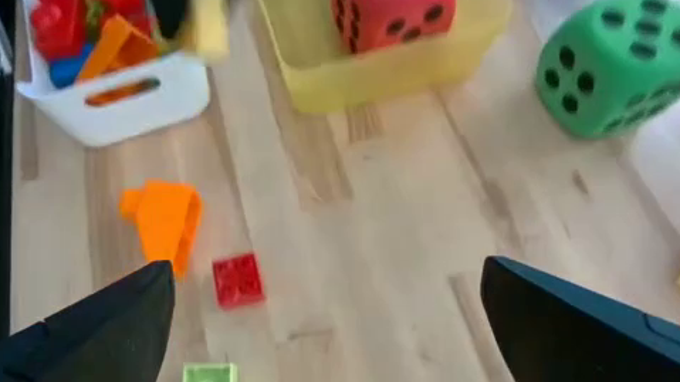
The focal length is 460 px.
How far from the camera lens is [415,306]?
0.33 metres

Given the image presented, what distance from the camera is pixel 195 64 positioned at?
0.34 m

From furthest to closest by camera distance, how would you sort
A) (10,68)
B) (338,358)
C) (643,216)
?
(10,68)
(643,216)
(338,358)

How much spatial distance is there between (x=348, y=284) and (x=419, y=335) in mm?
60

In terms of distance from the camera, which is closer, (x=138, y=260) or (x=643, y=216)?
(x=138, y=260)

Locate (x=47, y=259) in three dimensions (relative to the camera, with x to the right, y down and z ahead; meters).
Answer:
(-0.227, 0.053, 0.336)

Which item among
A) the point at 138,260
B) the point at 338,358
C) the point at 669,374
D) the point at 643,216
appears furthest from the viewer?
the point at 643,216

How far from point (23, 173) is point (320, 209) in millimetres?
255

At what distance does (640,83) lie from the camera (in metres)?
0.33

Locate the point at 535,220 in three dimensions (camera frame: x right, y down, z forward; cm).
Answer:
(14.6, 2.3, 36.2)

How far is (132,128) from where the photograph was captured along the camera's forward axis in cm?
37.2

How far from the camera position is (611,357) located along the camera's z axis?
7.4cm

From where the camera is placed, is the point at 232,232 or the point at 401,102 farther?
the point at 401,102

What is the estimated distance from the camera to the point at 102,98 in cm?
34.1

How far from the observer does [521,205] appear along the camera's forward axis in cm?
36.8

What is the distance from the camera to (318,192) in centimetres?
36.9

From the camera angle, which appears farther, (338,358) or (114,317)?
(338,358)

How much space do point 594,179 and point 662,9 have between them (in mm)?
127

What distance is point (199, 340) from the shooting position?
0.31 metres

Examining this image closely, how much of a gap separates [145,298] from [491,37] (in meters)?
0.36

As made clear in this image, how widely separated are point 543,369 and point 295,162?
0.31 m

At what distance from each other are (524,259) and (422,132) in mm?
127

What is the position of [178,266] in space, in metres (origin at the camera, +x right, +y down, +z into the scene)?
(-0.117, 0.054, 0.322)
